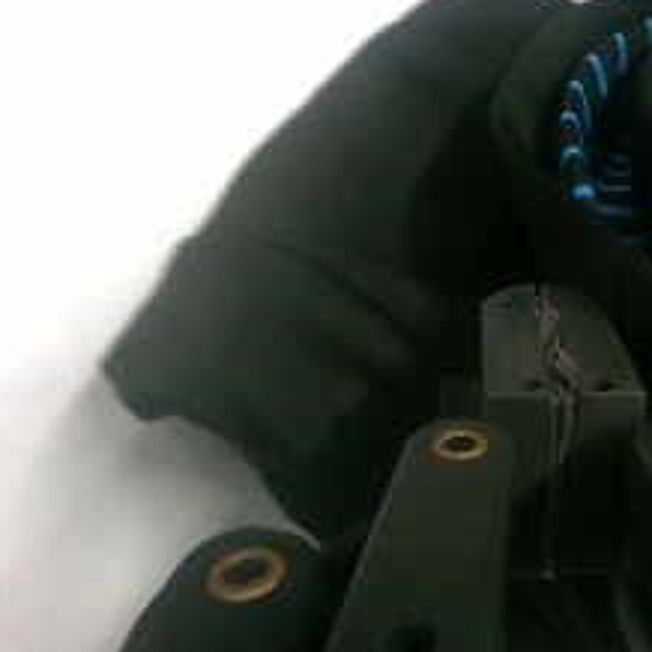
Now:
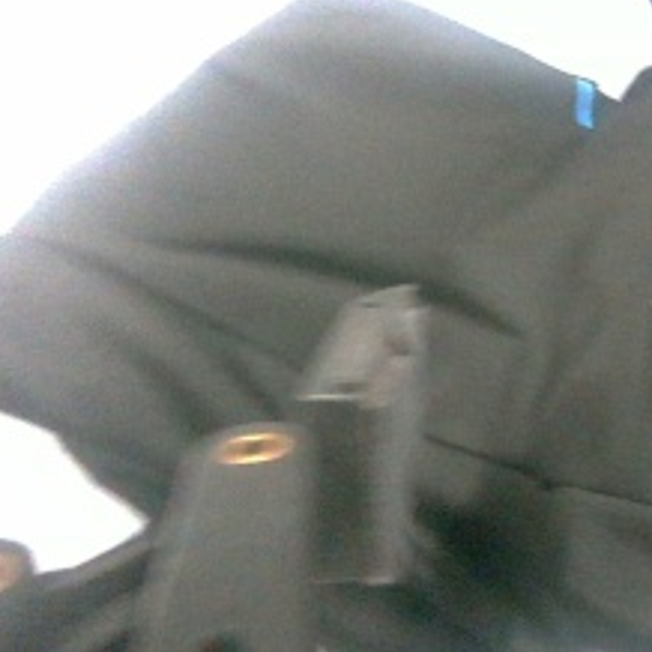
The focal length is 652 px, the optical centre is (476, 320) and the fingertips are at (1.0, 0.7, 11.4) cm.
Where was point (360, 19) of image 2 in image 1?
[506, 3]
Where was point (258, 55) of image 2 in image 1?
[419, 40]
